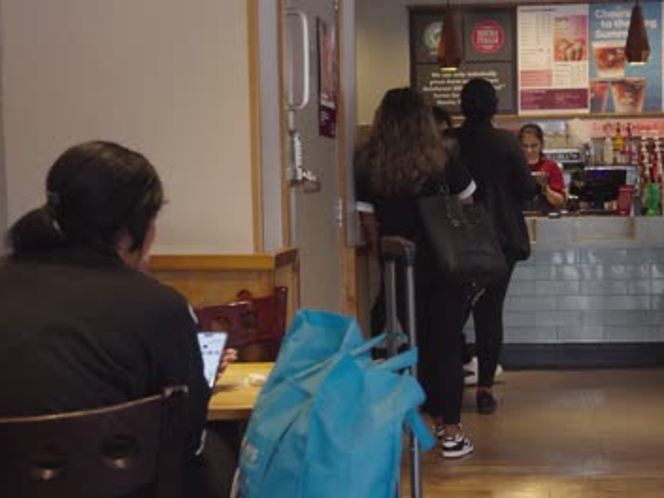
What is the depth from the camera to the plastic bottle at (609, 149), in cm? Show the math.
Edge pixels: (607, 136), (608, 165)
Physical size parallel to the image plane: about 23.6 cm
Apparent size = sqrt((608 - 607)^2 + (165 - 136)^2) = 29 px
Focal length: about 1180 px
Depth = focal length * physical size / apparent size = 1180 * 23.6 / 29 = 960.3 cm
